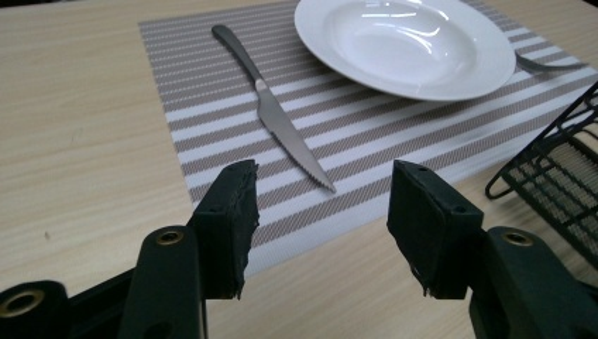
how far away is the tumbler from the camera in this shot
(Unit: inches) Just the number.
can't see any tumbler
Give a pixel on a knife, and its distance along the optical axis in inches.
(278, 120), 9.9 in
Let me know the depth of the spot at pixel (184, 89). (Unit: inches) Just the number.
10.5
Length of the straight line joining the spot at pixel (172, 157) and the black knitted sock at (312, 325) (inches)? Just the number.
not in frame
